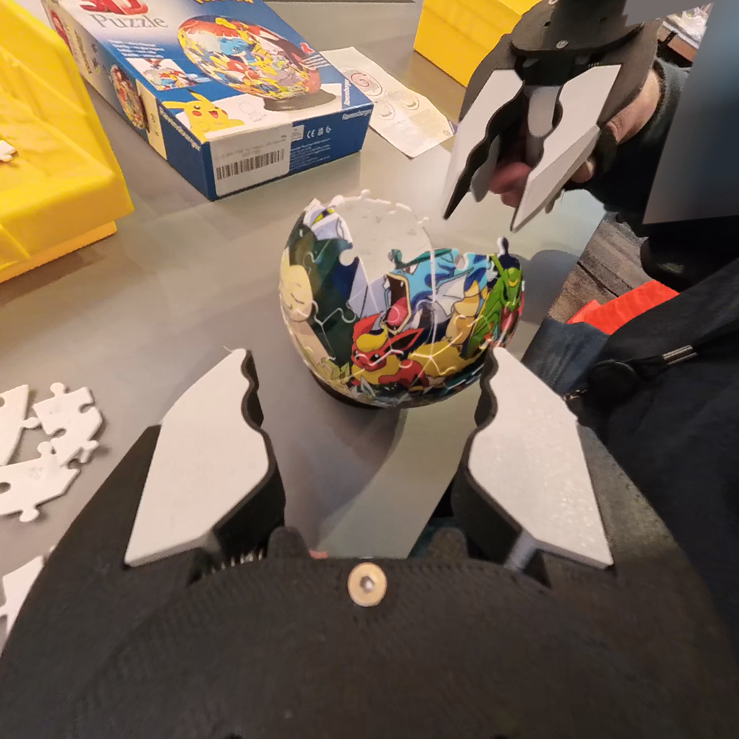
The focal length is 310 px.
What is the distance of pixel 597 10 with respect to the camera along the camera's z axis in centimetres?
18.4

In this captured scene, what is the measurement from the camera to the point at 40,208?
159 millimetres

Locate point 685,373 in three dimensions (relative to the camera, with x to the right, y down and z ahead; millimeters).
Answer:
(203, 2, 199)

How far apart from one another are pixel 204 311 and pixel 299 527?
0.503 ft

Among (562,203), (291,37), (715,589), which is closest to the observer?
(715,589)

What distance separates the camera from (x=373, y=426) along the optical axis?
0.213 metres

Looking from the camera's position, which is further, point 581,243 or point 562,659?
point 581,243

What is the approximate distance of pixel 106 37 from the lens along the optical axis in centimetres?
22.7

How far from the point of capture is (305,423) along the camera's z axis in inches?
7.87

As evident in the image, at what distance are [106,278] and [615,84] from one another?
325 mm

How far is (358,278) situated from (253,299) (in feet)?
0.451

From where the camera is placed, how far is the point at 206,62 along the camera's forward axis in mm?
253

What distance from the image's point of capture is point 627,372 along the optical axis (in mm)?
227

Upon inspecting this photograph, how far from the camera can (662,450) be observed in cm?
18.0

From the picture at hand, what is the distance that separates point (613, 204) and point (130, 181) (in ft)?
1.474

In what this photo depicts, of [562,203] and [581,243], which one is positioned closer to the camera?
[581,243]

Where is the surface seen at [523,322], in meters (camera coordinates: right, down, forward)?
(0.154, -0.047, 0.309)

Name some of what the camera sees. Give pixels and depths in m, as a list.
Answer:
- puzzle ball [400, 316]: 0.119 m
